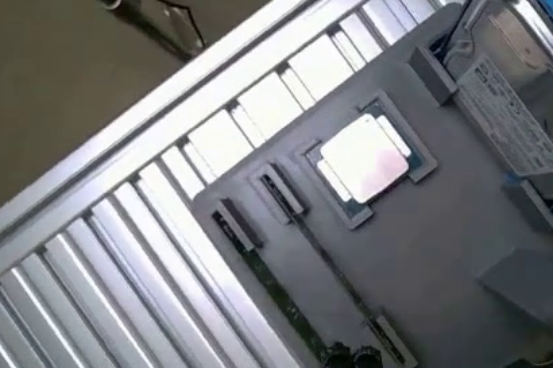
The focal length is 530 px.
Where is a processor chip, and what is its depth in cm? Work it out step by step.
Location: (362, 161)
Opposite edges: (329, 185), (398, 133)
Size in pixels = √((398 − 329)² + (185 − 133)²) = 86 px
True size ≈ 5.0 cm
Distance = focal length × true size / size in pixels = 530 × 5.0 / 86 = 30.8 cm
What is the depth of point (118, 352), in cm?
34.7
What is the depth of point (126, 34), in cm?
116.1
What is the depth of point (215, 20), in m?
1.147
